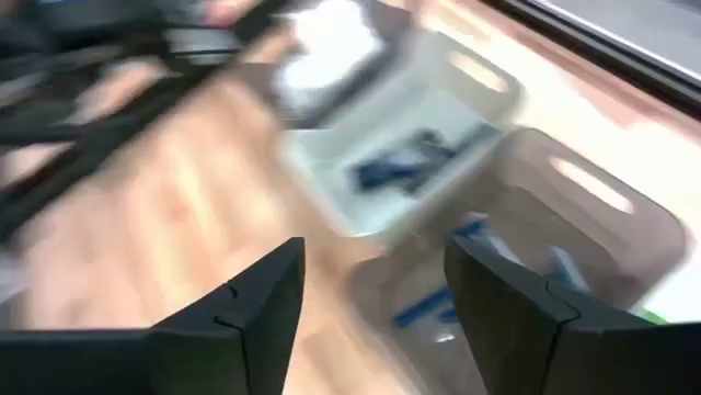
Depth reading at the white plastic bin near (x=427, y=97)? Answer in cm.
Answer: The picture puts the white plastic bin near (x=427, y=97) at a depth of 38.9 centimetres.
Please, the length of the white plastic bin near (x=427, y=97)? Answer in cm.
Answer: From one end to the other, the white plastic bin near (x=427, y=97) is roughly 21.2 centimetres.
